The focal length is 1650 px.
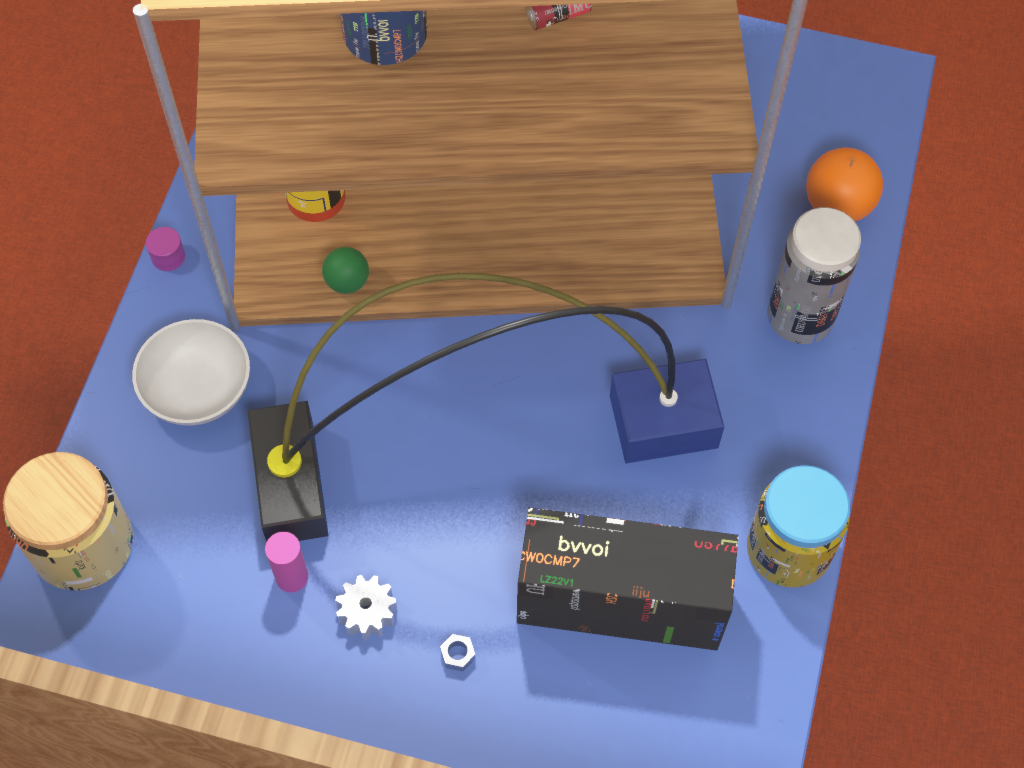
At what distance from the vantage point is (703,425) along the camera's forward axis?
4.653 feet

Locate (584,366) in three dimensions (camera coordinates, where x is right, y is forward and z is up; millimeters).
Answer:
(66, 1498, 16)

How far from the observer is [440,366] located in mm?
1497

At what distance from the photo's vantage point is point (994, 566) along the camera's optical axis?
2.273 meters

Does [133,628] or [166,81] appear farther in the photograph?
[133,628]

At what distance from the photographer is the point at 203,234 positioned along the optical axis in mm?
1364

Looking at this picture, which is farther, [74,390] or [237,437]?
[74,390]

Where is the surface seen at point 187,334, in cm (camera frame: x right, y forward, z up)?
(-29.3, 149.0, 4.5)

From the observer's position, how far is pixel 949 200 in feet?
8.349

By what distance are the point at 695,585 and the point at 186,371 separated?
1.667 feet

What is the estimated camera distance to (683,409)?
56.10 inches

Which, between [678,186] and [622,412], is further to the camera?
[678,186]

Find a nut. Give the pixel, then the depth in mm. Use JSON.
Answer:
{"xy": [457, 642], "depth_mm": 1370}

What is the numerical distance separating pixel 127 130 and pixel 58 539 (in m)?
1.411

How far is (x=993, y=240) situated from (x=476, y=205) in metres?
1.223

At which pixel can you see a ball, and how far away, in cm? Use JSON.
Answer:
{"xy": [345, 270], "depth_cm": 148.2}

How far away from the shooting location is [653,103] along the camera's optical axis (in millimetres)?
1351

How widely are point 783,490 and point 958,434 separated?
1.115 m

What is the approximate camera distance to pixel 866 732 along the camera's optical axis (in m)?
2.167
